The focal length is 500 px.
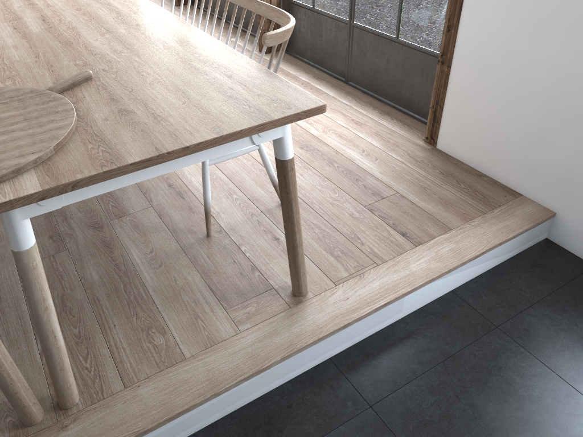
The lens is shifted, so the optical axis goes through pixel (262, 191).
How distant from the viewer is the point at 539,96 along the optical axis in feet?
6.77

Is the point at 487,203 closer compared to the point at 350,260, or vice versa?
the point at 350,260

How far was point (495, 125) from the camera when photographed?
90.2 inches

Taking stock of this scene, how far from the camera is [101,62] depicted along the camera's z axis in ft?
5.71

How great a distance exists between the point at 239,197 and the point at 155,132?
1080 mm

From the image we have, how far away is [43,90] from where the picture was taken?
1.50 metres

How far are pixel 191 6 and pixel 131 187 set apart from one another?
3321mm

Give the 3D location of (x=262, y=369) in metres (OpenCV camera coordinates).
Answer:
(0.00, 0.56, 1.58)

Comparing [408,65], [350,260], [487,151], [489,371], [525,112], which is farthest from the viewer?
[408,65]

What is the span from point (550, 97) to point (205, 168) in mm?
1413

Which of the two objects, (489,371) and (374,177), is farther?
(374,177)

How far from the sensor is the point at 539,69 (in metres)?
2.03

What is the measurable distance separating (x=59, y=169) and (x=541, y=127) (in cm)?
189

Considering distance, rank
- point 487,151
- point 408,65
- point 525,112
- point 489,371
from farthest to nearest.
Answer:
point 408,65
point 487,151
point 525,112
point 489,371

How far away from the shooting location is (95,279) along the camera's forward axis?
193cm

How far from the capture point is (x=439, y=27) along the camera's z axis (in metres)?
2.57

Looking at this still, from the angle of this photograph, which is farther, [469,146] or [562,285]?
[469,146]

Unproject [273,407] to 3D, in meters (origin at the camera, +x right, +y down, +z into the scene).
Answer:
(0.04, 0.69, 1.62)

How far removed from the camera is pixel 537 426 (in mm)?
1533

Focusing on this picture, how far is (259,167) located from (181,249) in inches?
27.2

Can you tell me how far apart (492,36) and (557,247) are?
957 millimetres

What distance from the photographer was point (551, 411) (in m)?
1.57

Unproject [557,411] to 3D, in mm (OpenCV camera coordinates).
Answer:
(923, 687, 1569)
